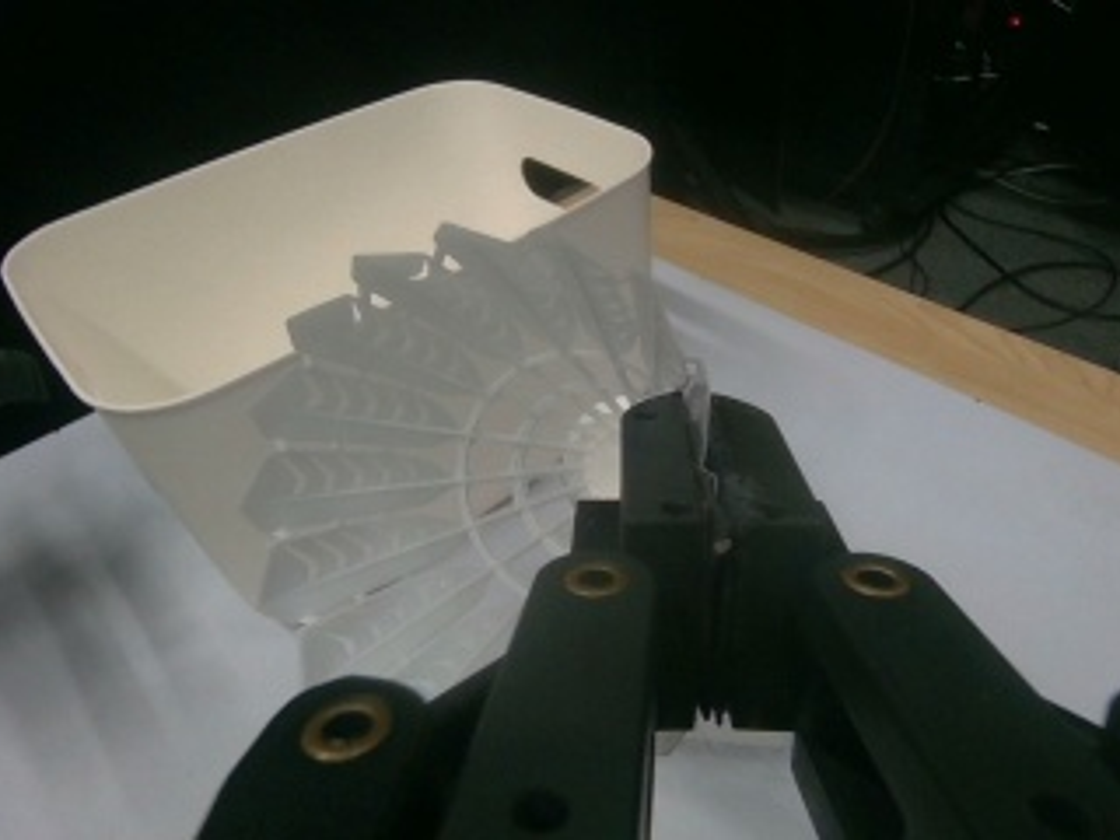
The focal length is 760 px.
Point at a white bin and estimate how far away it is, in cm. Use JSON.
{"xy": [246, 320], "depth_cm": 42.4}
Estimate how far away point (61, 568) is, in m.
0.388
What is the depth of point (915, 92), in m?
1.419
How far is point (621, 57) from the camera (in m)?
1.552
